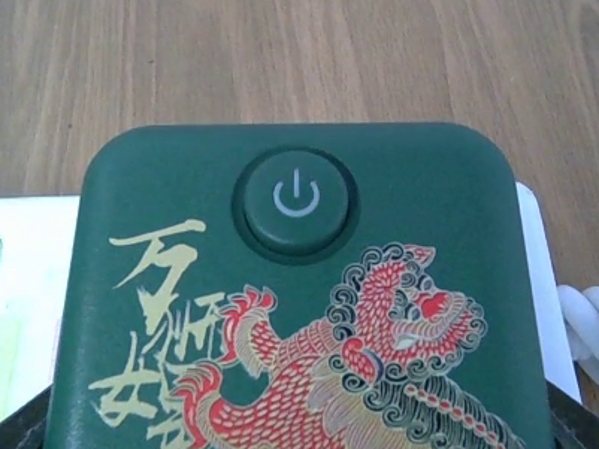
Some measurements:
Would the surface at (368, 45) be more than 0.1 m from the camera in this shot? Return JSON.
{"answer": true}

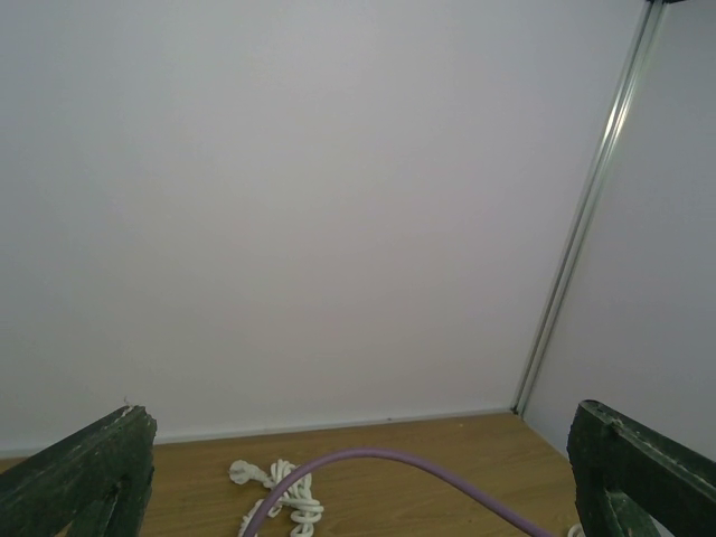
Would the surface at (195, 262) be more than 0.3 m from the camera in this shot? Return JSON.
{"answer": true}

